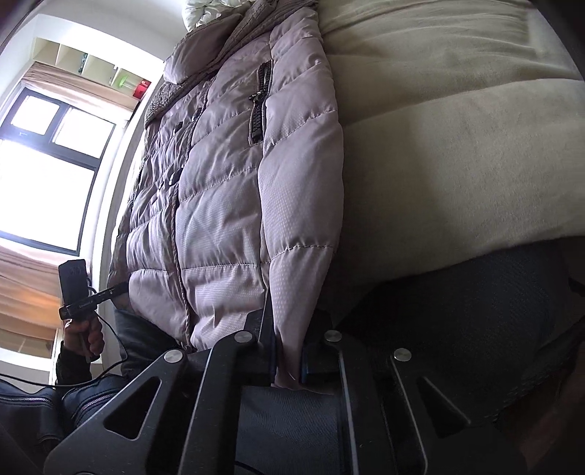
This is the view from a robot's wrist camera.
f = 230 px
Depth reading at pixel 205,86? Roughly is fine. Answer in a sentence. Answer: That's 31 centimeters.
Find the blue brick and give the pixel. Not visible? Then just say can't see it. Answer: can't see it
